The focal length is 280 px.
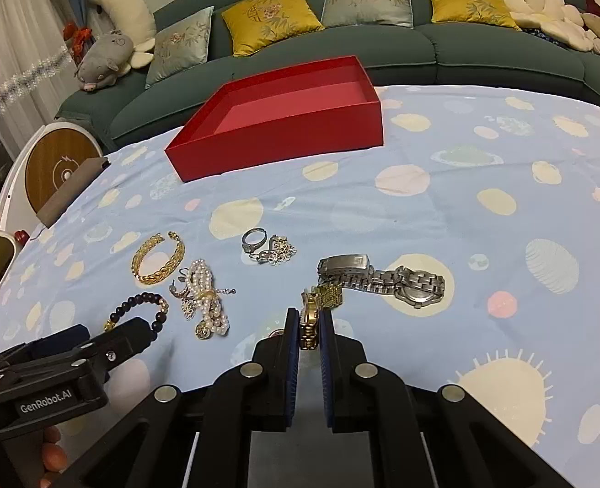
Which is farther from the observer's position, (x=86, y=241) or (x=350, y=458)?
(x=86, y=241)

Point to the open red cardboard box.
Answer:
(281, 115)

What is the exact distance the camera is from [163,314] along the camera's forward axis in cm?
19.1

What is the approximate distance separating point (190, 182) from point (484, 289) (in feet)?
1.027

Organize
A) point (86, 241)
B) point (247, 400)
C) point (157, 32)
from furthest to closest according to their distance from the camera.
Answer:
1. point (157, 32)
2. point (86, 241)
3. point (247, 400)

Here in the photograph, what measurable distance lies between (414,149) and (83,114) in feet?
4.838

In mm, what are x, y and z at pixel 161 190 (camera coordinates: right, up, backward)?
(-178, 68, -326)

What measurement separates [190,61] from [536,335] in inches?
59.31

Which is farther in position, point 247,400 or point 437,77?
point 437,77

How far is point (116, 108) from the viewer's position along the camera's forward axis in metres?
1.061

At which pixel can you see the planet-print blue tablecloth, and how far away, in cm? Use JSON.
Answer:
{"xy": [468, 202], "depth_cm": 18.9}

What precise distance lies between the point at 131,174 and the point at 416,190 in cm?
42.5

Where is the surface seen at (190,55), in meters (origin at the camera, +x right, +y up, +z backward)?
(-0.539, 0.911, -1.066)

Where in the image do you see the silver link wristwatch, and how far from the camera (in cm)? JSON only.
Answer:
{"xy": [395, 282], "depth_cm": 16.0}

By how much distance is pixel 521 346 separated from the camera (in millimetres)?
112

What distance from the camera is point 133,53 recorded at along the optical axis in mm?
1113

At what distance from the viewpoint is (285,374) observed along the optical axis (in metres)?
0.074

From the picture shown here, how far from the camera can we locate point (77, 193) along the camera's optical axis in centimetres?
44.6

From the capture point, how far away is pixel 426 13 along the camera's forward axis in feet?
2.816

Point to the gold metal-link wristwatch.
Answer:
[315,311]

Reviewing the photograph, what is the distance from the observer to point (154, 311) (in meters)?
0.196
